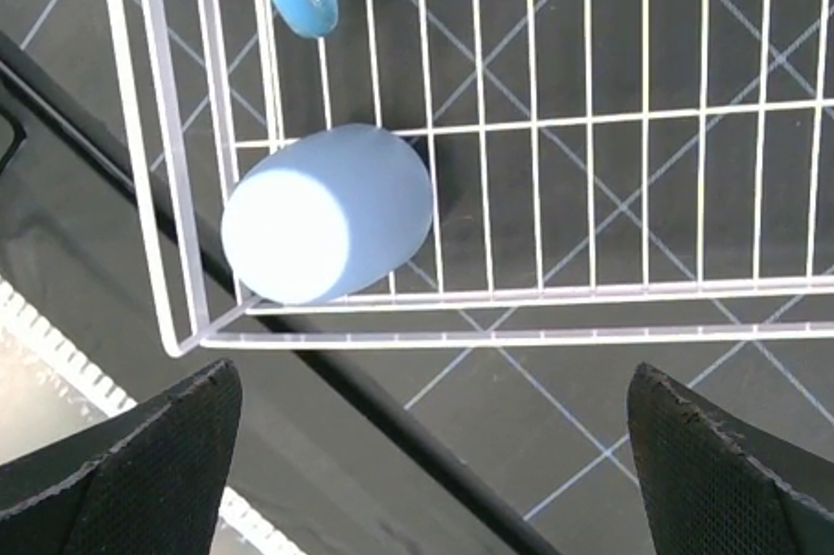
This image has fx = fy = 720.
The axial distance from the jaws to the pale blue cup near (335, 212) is 11 centimeters.
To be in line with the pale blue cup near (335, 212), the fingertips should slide 4 centimeters to the left.
